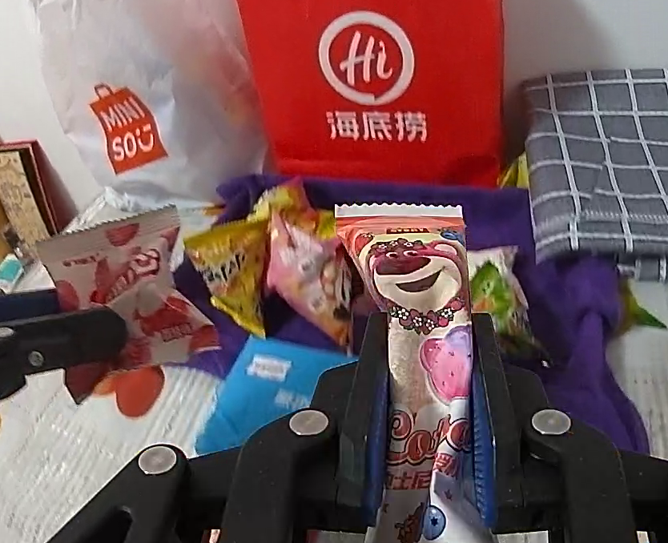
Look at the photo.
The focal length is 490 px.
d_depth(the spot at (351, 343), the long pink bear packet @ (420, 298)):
0.24 meters
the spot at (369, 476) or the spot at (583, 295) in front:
The spot at (369, 476)
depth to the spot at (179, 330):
0.18 meters
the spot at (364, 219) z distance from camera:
0.14 meters
